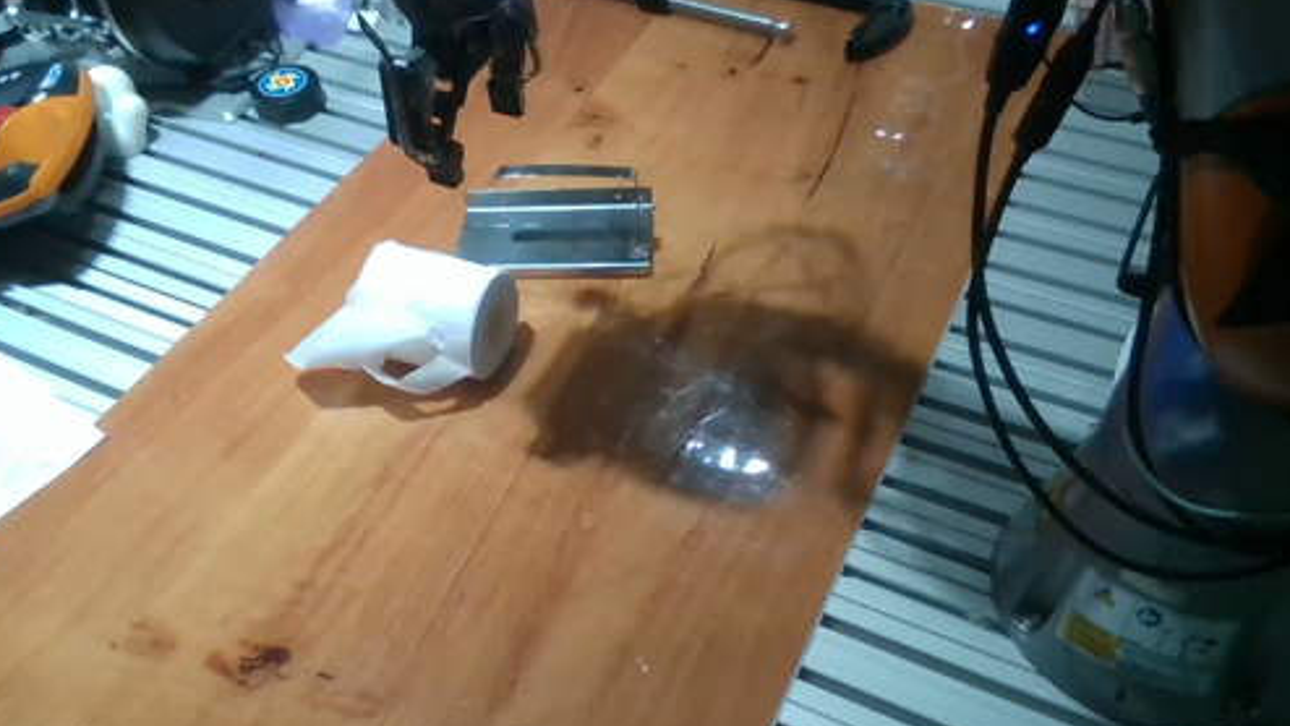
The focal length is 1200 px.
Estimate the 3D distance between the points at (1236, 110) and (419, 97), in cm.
45.6
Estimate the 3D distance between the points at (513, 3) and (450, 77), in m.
0.088
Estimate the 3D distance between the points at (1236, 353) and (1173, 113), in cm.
10.6
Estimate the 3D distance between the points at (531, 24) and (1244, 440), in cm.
52.6
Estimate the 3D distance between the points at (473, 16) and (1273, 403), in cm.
48.8
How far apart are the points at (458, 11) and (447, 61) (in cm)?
3.8
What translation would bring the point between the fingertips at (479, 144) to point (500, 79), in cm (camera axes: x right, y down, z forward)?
1.4, -4.7, 0.7
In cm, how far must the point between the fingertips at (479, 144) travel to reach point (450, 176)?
5.1
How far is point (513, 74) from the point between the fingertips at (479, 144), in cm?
5.4
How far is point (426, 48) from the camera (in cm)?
74.5
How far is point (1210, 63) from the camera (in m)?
0.484
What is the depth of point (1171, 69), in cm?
50.6
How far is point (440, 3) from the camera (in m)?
0.720
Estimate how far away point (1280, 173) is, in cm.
47.6
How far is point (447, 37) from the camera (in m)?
0.745
